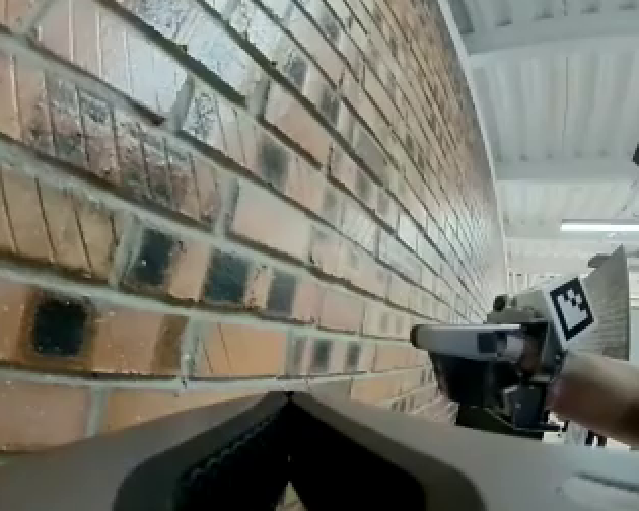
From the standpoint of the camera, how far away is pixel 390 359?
583 mm

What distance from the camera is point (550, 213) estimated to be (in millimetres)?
3479

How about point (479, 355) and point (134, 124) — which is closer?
point (134, 124)

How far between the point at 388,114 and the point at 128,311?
20.80 inches

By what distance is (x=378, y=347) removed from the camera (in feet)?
1.737

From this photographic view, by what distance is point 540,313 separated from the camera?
0.891ft

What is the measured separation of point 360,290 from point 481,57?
72.70 inches

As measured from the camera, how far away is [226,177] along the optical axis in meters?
0.249

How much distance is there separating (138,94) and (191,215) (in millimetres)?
100

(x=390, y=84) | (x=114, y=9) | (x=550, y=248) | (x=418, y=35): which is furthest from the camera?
(x=550, y=248)

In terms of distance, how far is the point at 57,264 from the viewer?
5.77 inches

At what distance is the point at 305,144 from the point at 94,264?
0.252 metres

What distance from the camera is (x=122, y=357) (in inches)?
7.19

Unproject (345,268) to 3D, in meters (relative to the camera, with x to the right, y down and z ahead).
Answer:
(0.036, 0.018, 0.421)

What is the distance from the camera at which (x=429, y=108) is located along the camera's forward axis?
76.0 centimetres

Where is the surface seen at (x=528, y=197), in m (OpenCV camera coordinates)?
(2.485, -0.655, 3.278)

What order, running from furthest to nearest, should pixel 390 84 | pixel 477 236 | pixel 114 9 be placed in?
1. pixel 477 236
2. pixel 390 84
3. pixel 114 9

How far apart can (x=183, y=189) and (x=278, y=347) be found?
0.621ft

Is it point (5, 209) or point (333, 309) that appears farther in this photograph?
point (333, 309)

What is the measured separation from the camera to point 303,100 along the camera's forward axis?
0.330m

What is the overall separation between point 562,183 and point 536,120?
818mm

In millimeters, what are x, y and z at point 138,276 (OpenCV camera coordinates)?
(-125, 16, 192)

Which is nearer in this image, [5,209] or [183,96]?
[5,209]
